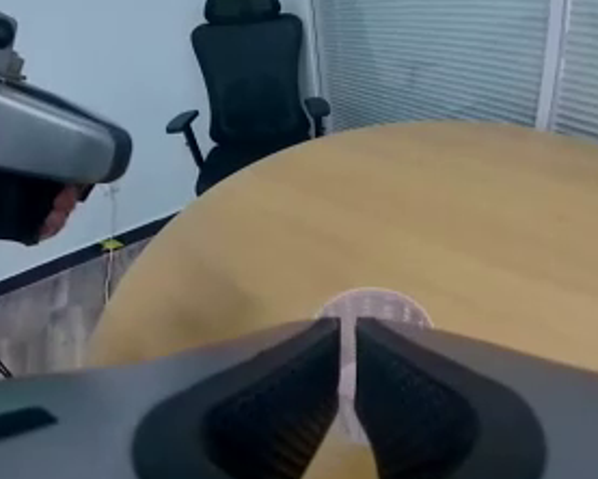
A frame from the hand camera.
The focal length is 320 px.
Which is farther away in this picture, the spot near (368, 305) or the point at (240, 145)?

point at (240, 145)

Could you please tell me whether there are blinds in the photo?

Yes, there are blinds in the photo.

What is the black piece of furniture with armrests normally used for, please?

Sitting on

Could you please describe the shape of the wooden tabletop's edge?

Curved and rounded

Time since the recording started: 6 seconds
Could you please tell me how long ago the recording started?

The recording started 6 seconds ago.

